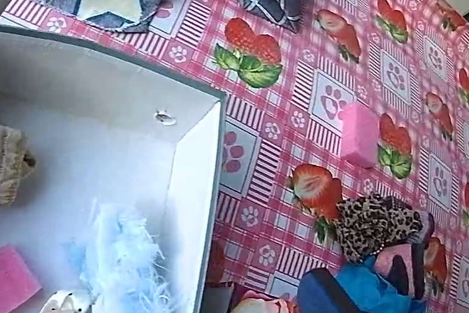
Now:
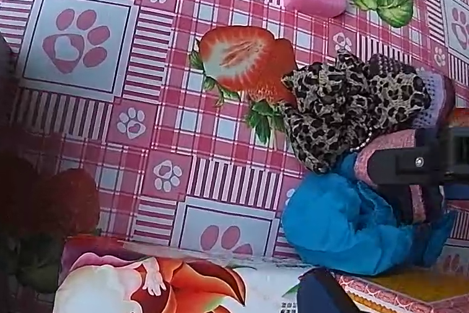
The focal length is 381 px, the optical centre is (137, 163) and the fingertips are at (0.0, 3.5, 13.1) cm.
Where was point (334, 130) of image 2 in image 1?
[365, 239]
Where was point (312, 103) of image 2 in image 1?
[355, 222]
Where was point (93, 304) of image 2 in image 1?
out of view
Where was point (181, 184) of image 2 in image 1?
[273, 262]
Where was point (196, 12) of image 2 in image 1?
[292, 150]
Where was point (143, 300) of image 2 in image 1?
out of view
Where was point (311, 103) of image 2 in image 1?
[354, 221]
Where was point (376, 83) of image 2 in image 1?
[391, 214]
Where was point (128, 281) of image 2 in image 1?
[271, 310]
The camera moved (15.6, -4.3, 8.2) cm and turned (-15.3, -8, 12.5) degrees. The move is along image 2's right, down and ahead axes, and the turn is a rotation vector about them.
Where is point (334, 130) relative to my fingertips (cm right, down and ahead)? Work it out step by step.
Same point in image 1: (365, 239)
Lens distortion: too large to triangulate
Depth: about 21.4 cm
Right of the camera: about 12.2 cm
Down from the camera: about -2.0 cm
From the fingertips = (right, down, depth) - fingertips = (12.2, -2.0, 21.4) - (0.0, 3.5, 13.1) = (12.2, -5.5, 8.3) cm
Would the fingertips close on that exact spot? no
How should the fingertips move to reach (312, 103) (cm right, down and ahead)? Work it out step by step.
Same point in image 1: (355, 222)
Lens distortion: too large to triangulate
Depth: about 22.4 cm
Right of the camera: about 11.2 cm
Down from the camera: about -3.8 cm
From the fingertips = (right, down, depth) - fingertips = (11.2, -3.8, 22.4) - (0.0, 3.5, 13.1) = (11.2, -7.3, 9.3) cm
Would the fingertips close on that exact spot? no
